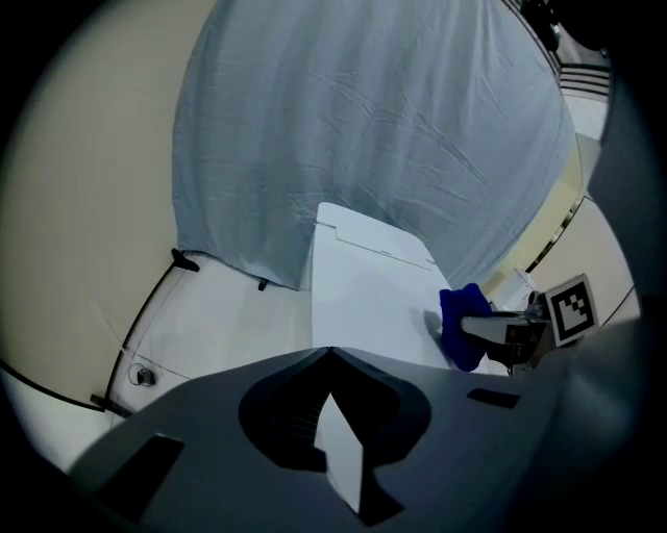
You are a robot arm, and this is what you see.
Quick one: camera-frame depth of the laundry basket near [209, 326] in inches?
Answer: No laundry basket in view, so I can't say.
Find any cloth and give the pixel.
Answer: [453, 334]
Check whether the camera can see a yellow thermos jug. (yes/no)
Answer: No.
